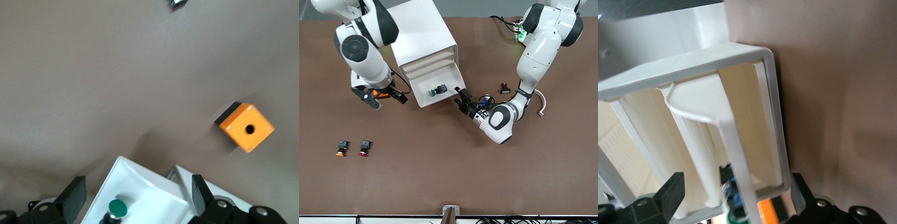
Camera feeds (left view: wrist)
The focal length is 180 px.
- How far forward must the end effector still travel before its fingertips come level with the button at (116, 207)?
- about 16.2 cm
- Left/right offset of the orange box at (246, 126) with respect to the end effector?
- 21.2 cm right
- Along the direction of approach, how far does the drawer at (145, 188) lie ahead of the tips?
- about 18.3 cm
